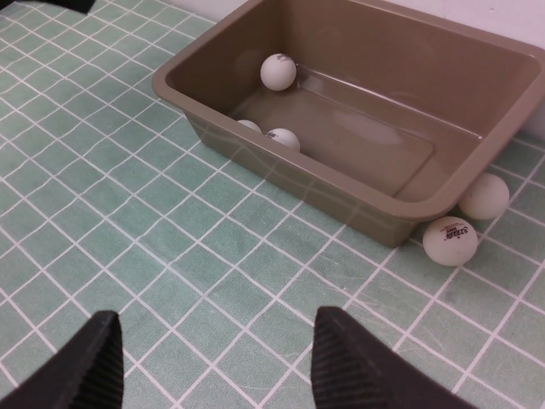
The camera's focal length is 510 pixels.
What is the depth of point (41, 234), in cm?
52.8
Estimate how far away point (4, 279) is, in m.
0.50
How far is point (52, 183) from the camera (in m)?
0.57
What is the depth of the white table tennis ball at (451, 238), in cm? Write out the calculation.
True span ≈ 3.9 cm
Edges: (439, 263), (461, 219)
Span in pixels = √((461 - 439)² + (263 - 219)²) = 49 px
Distance = focal length × true span / span in pixels = 510 × 3.9 / 49 = 40.6 cm
